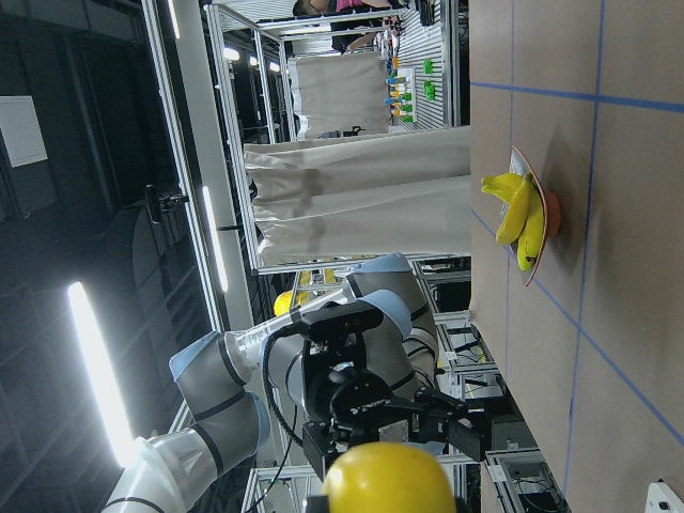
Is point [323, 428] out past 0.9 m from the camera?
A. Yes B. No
B
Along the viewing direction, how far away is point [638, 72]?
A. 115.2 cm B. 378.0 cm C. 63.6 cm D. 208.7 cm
C
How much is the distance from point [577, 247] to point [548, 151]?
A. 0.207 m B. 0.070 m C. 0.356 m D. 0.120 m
A
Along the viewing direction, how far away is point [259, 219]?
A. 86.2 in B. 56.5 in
A
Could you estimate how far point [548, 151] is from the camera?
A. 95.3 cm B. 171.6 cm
A
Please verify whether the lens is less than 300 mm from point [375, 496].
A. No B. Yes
B
